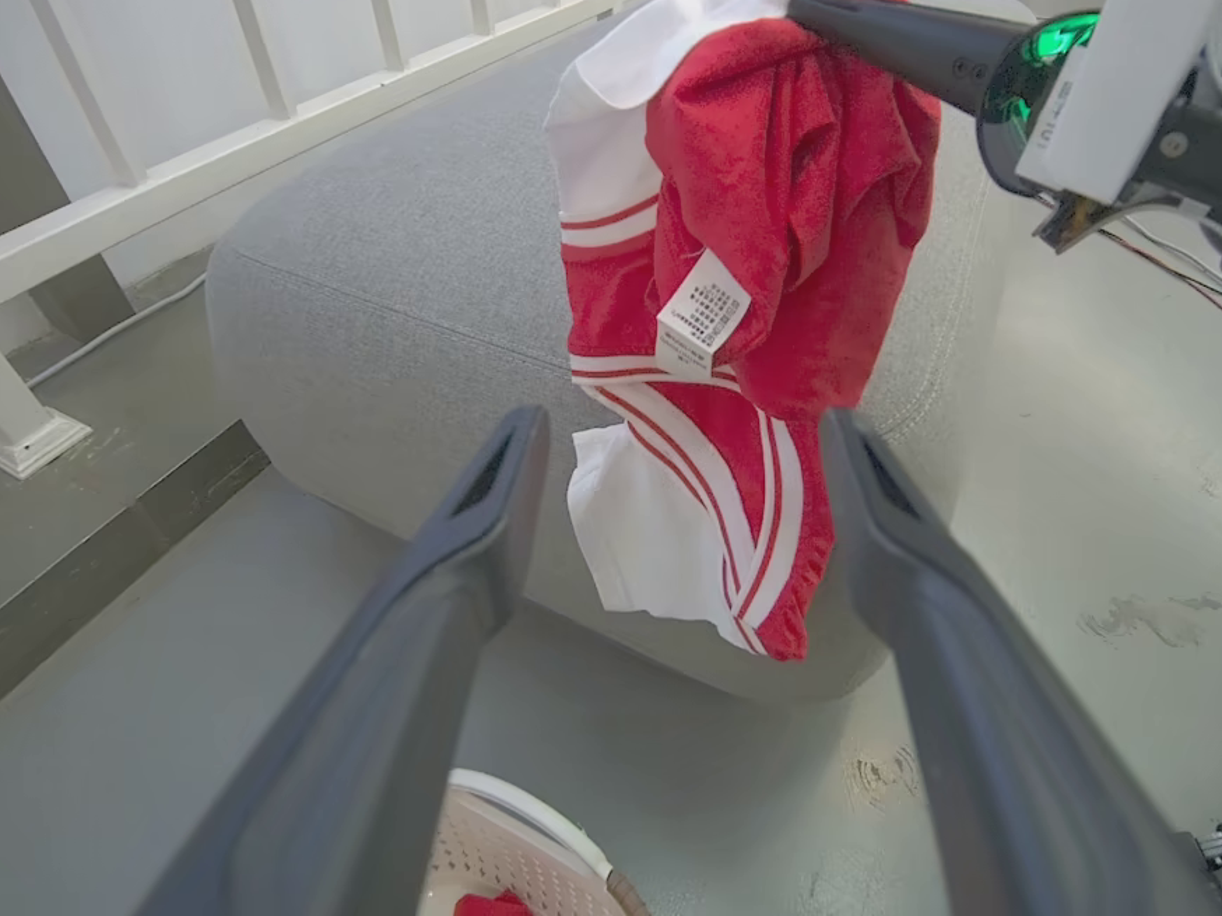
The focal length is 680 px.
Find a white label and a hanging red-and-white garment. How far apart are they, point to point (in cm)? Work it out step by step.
White label: at (703, 316), depth ≈ 22.1 cm
Hanging red-and-white garment: at (801, 190), depth ≈ 21.7 cm
Offset in the image plane ≈ 5.0 cm
Depth offset = 22.1 - 21.7 = 0.4 cm
Straight-line distance = √(offset in the image plane² + depth offset²) = √(5.0² + 0.4²) = 5.0 cm
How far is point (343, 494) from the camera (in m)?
0.520
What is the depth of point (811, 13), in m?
0.211
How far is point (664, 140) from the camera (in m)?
0.213
